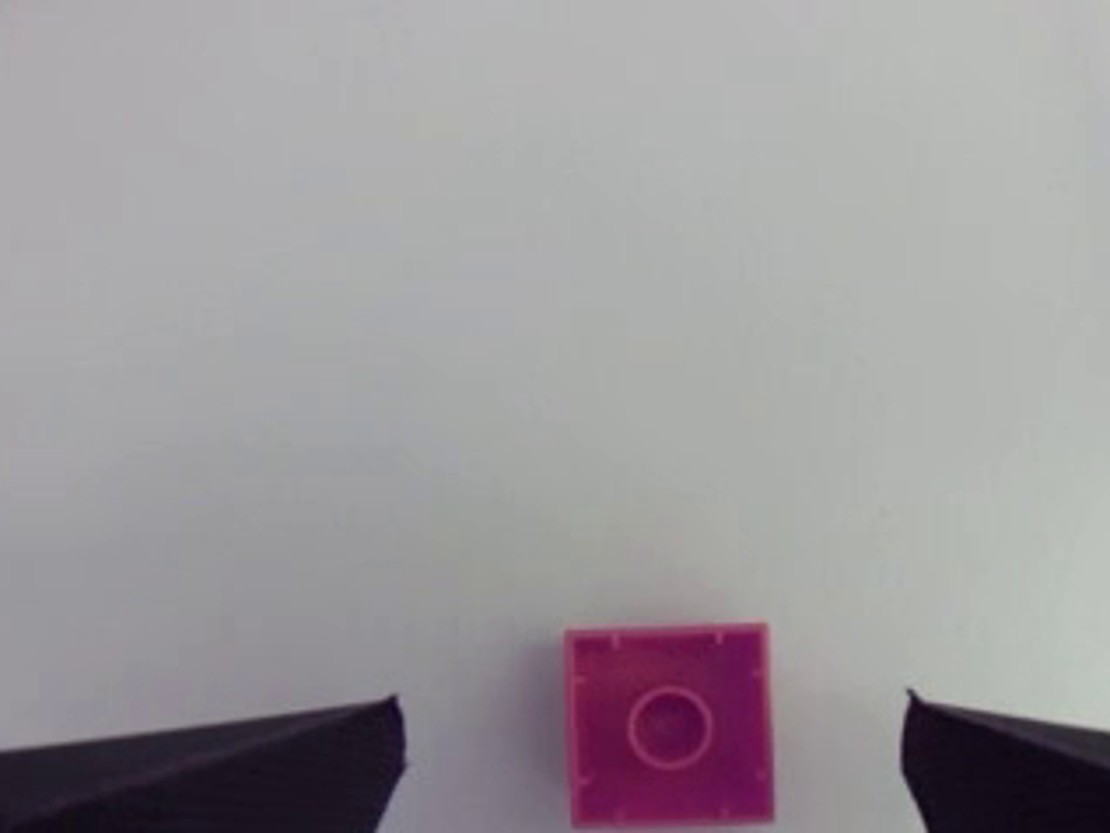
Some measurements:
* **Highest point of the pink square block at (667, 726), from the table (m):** 0.022
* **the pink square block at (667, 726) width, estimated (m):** 0.032
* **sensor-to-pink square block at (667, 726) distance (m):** 0.122
